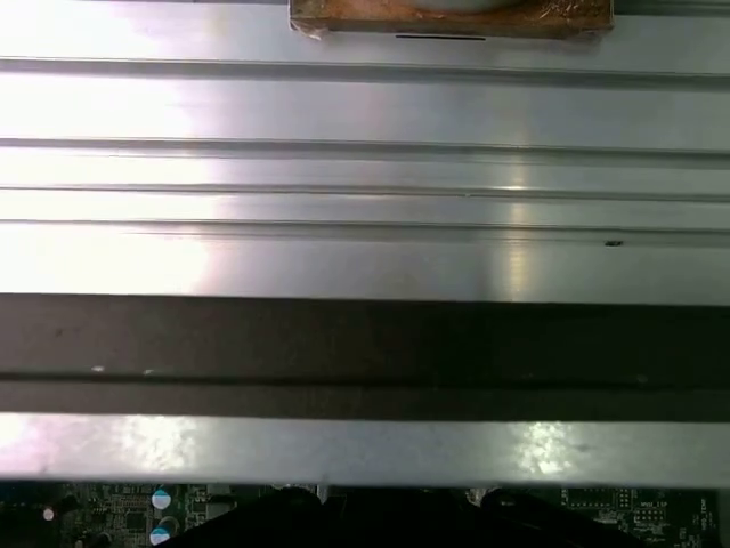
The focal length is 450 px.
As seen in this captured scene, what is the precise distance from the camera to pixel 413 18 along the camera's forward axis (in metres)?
0.219

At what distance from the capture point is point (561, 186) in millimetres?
230

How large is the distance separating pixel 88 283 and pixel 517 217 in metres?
0.221

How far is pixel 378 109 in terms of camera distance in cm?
22.6

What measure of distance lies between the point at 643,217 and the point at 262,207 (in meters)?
0.196

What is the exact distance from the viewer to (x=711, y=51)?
0.230 meters

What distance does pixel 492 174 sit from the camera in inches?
9.03

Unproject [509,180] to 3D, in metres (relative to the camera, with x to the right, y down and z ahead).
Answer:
(0.075, -0.050, 0.230)

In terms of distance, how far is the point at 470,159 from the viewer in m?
0.229

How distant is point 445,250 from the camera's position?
0.758 feet

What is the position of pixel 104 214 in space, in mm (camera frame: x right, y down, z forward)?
(-131, -33, 227)

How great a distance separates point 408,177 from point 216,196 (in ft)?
0.321

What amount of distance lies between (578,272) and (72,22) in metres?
0.285

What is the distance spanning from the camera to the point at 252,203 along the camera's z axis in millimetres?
228

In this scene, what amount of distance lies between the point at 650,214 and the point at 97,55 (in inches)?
11.50

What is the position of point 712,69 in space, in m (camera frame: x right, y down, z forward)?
(0.179, -0.107, 0.230)

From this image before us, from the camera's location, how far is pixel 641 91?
23.0 cm
